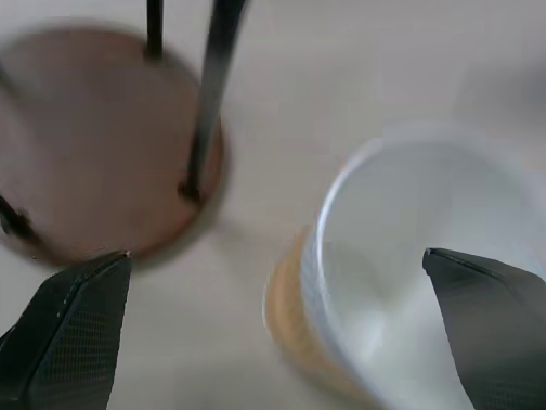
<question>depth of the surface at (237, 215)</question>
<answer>19.0 centimeters.</answer>
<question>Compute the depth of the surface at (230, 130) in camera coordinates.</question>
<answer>20.3 centimeters.</answer>
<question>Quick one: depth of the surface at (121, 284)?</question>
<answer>9.2 centimeters.</answer>
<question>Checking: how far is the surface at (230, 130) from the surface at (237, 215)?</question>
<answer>4.2 centimeters.</answer>
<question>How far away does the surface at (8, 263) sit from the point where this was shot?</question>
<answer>15.5 centimeters.</answer>
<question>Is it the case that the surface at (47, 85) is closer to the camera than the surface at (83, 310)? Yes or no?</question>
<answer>No.</answer>
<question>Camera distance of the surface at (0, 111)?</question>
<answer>17.3 centimeters.</answer>
